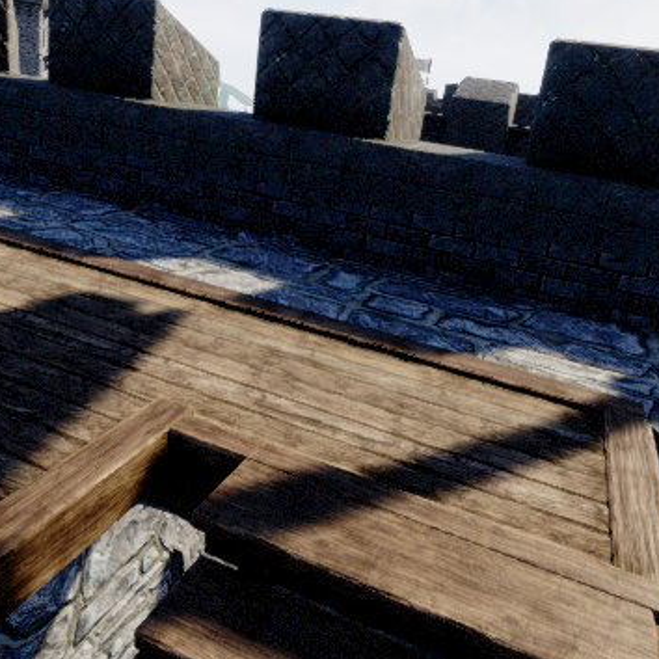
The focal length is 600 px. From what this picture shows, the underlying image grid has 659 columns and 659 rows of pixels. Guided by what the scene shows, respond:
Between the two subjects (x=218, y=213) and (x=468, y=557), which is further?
(x=218, y=213)

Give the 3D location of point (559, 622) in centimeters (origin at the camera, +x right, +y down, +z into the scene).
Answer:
(67, 83, 182)

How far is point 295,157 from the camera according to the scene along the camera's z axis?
5.14 m

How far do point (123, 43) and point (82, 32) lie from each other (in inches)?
20.7

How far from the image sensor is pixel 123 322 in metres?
3.46

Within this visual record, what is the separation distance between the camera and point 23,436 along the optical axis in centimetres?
241

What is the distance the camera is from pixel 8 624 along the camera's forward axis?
589 centimetres

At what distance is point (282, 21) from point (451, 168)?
2071 mm

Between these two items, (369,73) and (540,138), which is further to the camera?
(369,73)

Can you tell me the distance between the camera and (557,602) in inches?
74.2

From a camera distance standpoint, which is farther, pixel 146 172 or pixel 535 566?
pixel 146 172

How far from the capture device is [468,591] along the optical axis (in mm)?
1883

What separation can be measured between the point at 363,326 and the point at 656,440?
5.55 feet

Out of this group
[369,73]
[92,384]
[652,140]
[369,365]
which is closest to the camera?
[92,384]

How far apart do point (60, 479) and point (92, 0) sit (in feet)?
17.9

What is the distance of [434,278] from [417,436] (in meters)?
2.46

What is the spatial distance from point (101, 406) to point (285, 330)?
125 centimetres

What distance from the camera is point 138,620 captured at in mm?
7841

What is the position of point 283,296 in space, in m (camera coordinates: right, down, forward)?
(-0.31, -0.25, 4.13)

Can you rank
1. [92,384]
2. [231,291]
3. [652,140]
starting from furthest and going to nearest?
[652,140]
[231,291]
[92,384]

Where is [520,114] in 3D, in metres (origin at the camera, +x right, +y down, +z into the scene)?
(7.53, -8.55, 22.39)

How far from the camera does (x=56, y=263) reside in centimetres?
419

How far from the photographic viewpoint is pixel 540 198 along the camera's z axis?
14.7 ft
